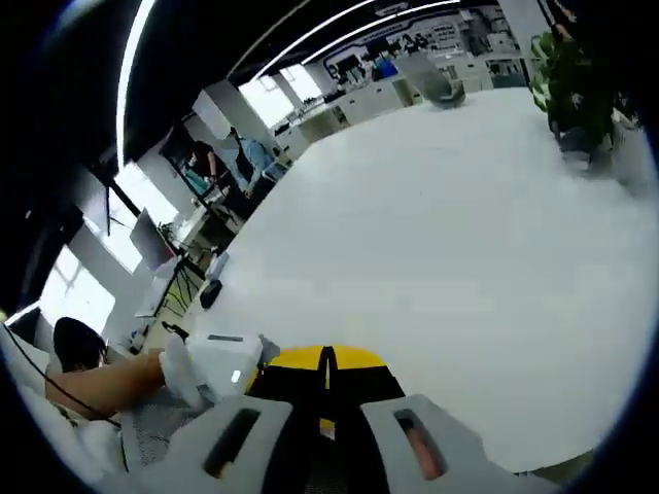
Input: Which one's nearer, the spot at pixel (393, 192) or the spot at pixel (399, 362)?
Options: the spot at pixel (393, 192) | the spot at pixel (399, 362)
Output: the spot at pixel (399, 362)
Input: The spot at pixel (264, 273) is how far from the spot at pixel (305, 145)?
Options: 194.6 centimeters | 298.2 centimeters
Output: 298.2 centimeters
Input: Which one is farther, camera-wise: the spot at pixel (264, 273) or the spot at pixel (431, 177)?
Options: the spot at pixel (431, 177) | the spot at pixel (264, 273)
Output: the spot at pixel (264, 273)
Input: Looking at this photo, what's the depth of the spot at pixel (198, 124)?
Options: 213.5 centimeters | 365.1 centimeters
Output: 365.1 centimeters
